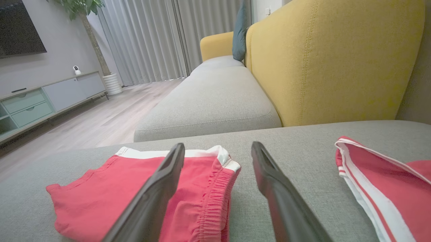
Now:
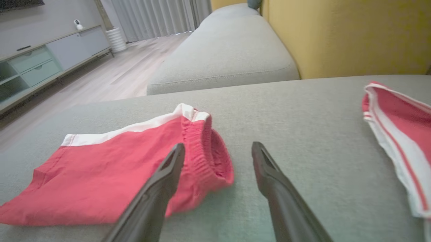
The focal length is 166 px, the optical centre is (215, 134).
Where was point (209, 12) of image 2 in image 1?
[200, 62]
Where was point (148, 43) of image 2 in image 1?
[143, 87]
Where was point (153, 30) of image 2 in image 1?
[148, 76]
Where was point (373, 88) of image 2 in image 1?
[343, 144]
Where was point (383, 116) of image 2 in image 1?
[357, 171]
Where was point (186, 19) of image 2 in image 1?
[179, 67]
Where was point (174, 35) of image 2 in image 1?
[168, 81]
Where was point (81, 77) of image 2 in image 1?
[73, 118]
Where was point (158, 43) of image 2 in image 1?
[152, 87]
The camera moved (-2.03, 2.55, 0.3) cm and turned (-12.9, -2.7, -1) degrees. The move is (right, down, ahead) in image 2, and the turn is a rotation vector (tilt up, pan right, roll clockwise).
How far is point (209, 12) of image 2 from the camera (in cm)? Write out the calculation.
In image 1: (200, 62)
Lens distortion: small
Without the rotation = (200, 62) rotated by (12.9, 2.7, 1) degrees = (208, 12)
Parallax in x = 208 - 209 = -1 px, too small to triangulate
Depth ≈ 308.8 cm
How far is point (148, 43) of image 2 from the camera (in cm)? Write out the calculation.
In image 1: (143, 87)
Lens distortion: small
Without the rotation = (143, 87) rotated by (12.9, 2.7, 1) degrees = (147, 43)
Parallax in x = 147 - 148 = -1 px, too small to triangulate
Depth ≈ 310.8 cm
